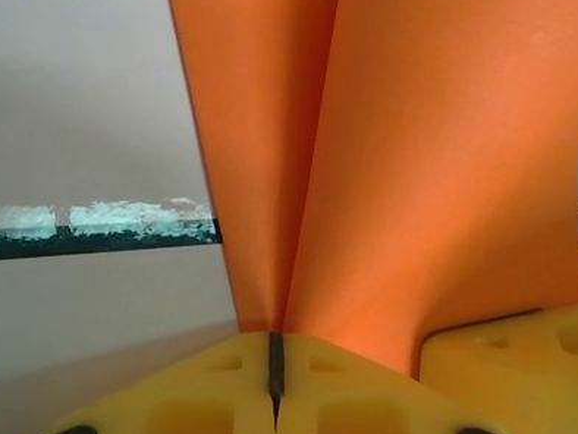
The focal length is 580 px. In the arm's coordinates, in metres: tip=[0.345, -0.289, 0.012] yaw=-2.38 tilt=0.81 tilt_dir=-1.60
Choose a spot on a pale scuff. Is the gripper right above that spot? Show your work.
Pale scuff: at (96, 219)
Spot straight below the gripper: (265, 358)
Error right in the image ≈ -0.030 m
Error up in the image ≈ 0.024 m
Image right, in the arm's axes = (cos(yaw), sin(yaw)) = (cos(-2.38), sin(-2.38)) = (-0.724, -0.690)
Image up, in the arm's axes = (-sin(yaw), cos(yaw)) = (0.690, -0.724)
Move = error right × image right + error up × image up = -0.030 × (-0.724, -0.690) + 0.024 × (0.690, -0.724) = (0.038, 0.003) m
New position = tip + move = (0.345, -0.289) + (0.038, 0.003) = (0.383, -0.286) m
Length of the move = √(0.038² + 0.003²) = 0.038 m
Lined up (within 0.02 m)? 0.038 ≥ 0.02, so no
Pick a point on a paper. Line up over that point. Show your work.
Paper: at (462, 90)
Spot straight below the gripper: (265, 358)
Error right in the image ≈ 0.015 m
Error up in the image ≈ 0.043 m
Image right, in the arm's axes = (cos(yaw), sin(yaw)) = (cos(-2.38), sin(-2.38)) = (-0.724, -0.690)
Image up, in the arm's axes = (-sin(yaw), cos(yaw)) = (0.690, -0.724)
Move = error right × image right + error up × image up = 0.015 × (-0.724, -0.690) + 0.043 × (0.690, -0.724) = (0.019, -0.041) m
New position = tip + move = (0.345, -0.289) + (0.019, -0.041) = (0.364, -0.330) m
Length of the move = √(0.019² + (-0.041)²) = 0.045 m
Lined up before moving (within 0.02 m)? 0.045 ≥ 0.02, so no
